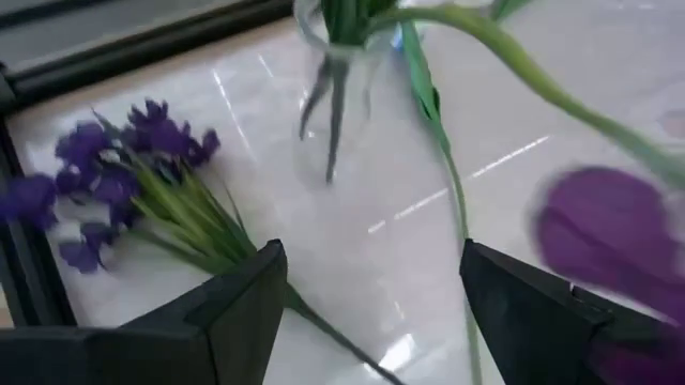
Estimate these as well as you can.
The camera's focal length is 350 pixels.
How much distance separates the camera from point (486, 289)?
3.6 in.
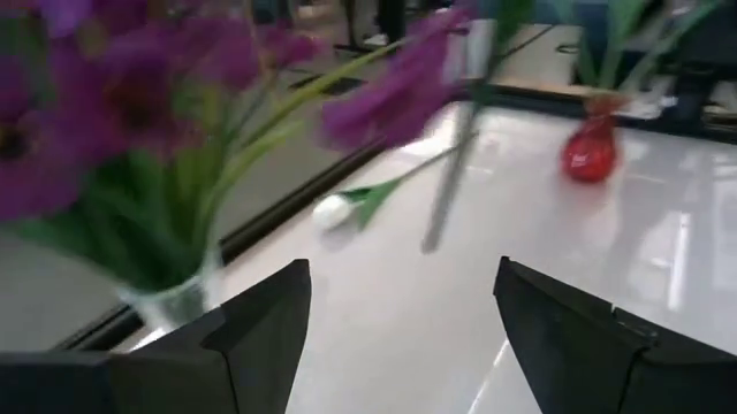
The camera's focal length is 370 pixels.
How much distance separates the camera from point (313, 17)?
192.8 in.
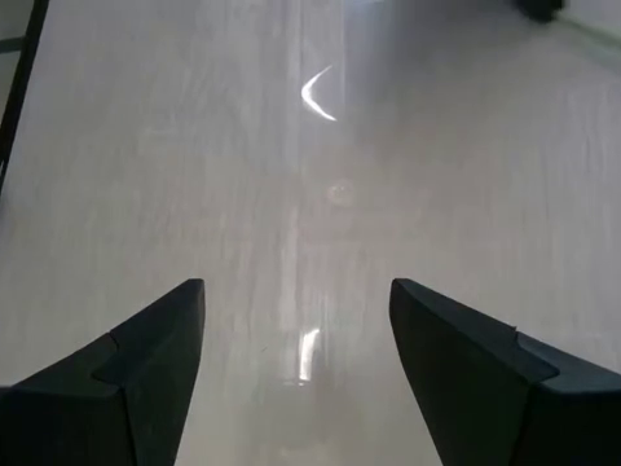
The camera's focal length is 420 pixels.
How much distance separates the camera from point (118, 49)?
13.1 in.
